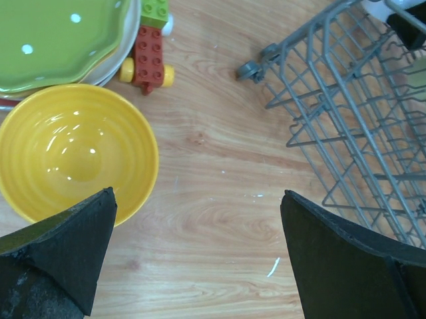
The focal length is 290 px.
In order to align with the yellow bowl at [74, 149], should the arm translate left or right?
left
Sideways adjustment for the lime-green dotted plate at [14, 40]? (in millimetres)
left: 149mm
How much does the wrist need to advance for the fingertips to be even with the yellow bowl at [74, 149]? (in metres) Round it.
about 0.09m
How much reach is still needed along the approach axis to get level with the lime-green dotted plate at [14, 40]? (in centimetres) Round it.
about 14cm
